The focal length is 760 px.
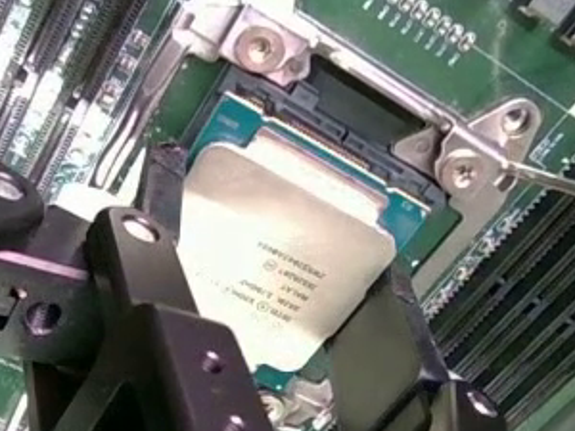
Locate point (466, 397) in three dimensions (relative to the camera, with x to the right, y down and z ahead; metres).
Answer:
(0.028, 0.029, 0.120)

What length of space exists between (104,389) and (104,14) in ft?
0.244

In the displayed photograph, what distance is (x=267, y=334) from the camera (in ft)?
0.509

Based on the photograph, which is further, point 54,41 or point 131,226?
point 54,41

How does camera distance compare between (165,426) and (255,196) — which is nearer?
(165,426)

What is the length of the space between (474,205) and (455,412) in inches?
2.22

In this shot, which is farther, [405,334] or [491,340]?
[491,340]

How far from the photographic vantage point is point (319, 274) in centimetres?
15.1

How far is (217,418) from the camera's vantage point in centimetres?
7.5

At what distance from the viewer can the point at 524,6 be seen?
0.139 meters

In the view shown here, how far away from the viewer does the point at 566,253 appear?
0.165m

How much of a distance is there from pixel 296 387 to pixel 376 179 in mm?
56

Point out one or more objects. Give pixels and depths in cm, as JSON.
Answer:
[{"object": "cpu", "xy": [278, 255], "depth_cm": 14.8}]

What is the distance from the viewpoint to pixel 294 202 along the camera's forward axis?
144 mm

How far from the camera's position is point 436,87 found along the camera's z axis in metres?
0.149

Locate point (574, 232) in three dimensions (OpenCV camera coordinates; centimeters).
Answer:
(5.9, 0.4, 16.5)

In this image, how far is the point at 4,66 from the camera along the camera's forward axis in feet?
0.448

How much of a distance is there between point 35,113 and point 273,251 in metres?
0.052
